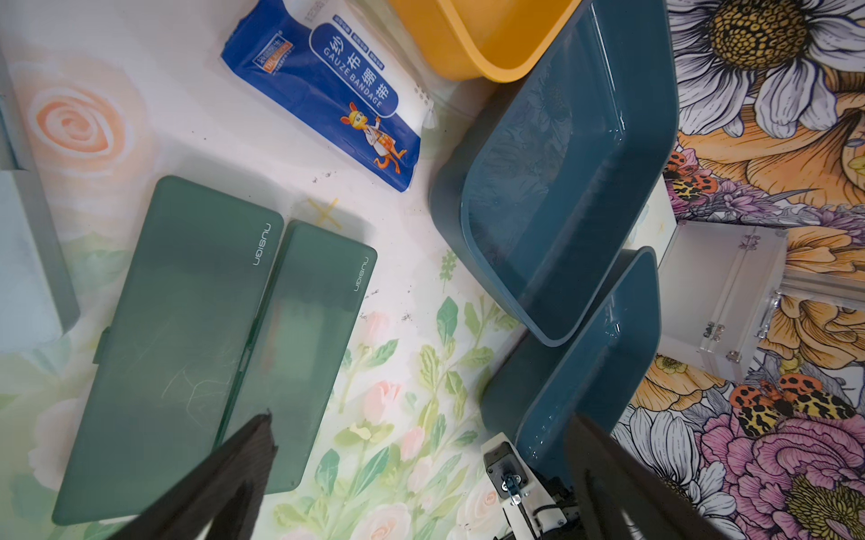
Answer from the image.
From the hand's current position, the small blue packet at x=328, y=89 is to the left.
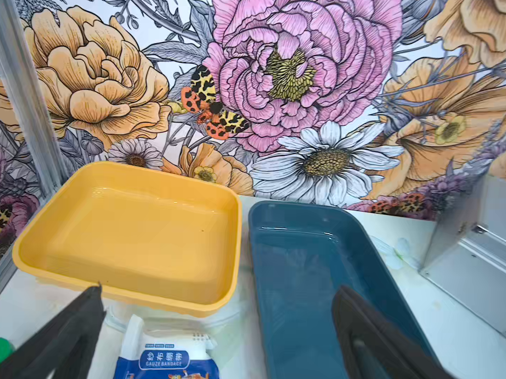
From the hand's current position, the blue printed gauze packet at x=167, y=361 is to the left.
